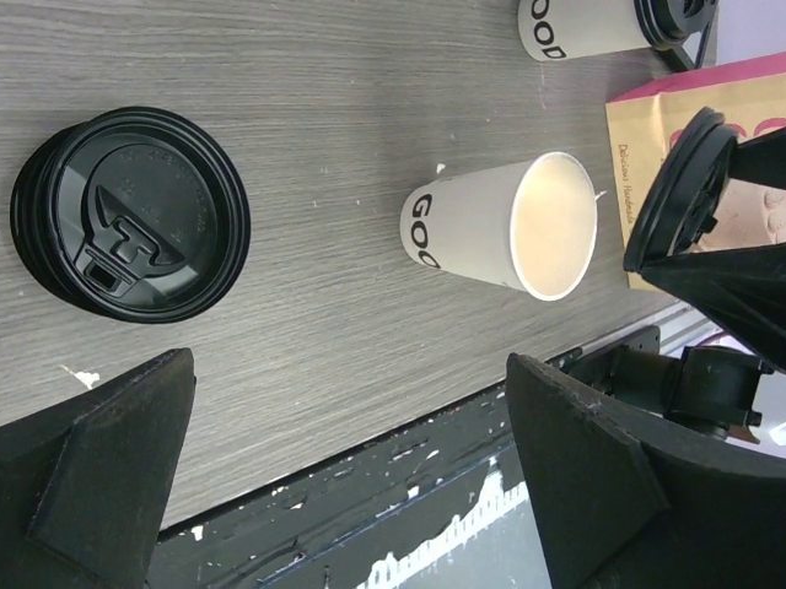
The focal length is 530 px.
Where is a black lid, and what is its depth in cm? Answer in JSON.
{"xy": [128, 203], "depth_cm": 22.3}
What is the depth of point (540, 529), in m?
0.122
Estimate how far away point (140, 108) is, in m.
0.219
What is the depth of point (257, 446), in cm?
33.7
